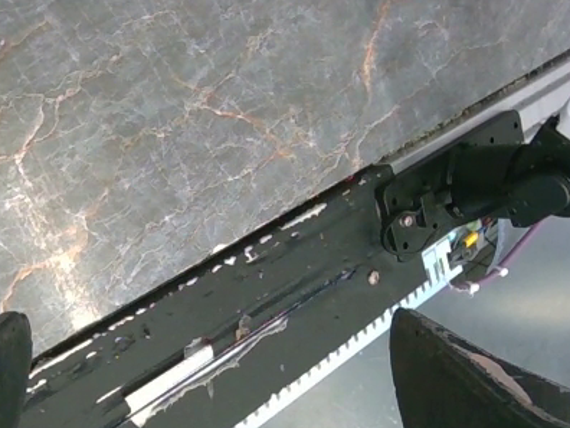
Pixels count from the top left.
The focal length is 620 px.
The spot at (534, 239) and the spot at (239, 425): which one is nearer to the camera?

the spot at (239, 425)

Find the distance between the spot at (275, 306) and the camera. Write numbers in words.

forty-six centimetres

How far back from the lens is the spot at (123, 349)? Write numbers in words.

thirty-eight centimetres

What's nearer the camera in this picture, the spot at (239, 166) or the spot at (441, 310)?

the spot at (239, 166)

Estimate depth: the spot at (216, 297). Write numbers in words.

forty-three centimetres

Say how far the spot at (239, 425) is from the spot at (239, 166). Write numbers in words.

nineteen centimetres

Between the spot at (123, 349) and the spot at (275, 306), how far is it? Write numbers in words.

twelve centimetres

